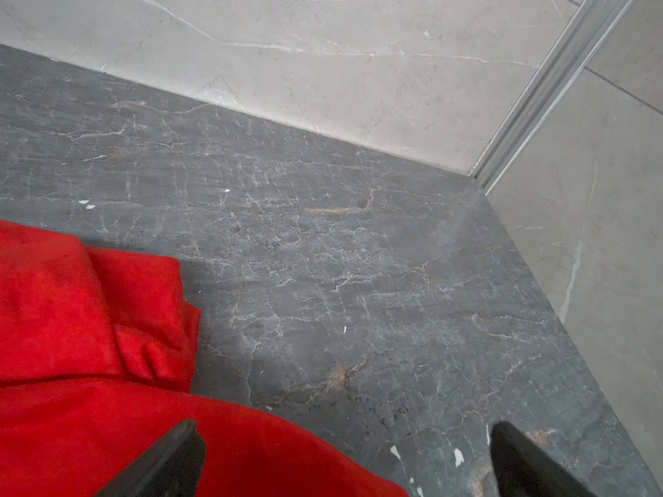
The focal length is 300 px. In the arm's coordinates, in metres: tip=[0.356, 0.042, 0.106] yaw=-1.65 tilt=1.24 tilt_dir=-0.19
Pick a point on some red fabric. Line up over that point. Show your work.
Red fabric: at (56, 366)
Spot straight below the gripper: (310, 468)
Gap right in the image ≈ -0.103 m
Gap up in the image ≈ 0.025 m
Image right, in the arm's axes = (cos(yaw), sin(yaw)) = (cos(-1.65), sin(-1.65)) = (-0.079, -0.997)
Image up, in the arm's axes = (-sin(yaw), cos(yaw)) = (0.997, -0.079)
Move = gap right × image right + gap up × image up = -0.103 × (-0.079, -0.997) + 0.025 × (0.997, -0.079) = (0.033, 0.101) m
Target = tip + move = (0.356, 0.042) + (0.033, 0.101) = (0.389, 0.143) m
Length of the move = √(0.033² + 0.101²) = 0.106 m
Already lined up (within 0.02 m)? 0.106 ≥ 0.02, so no
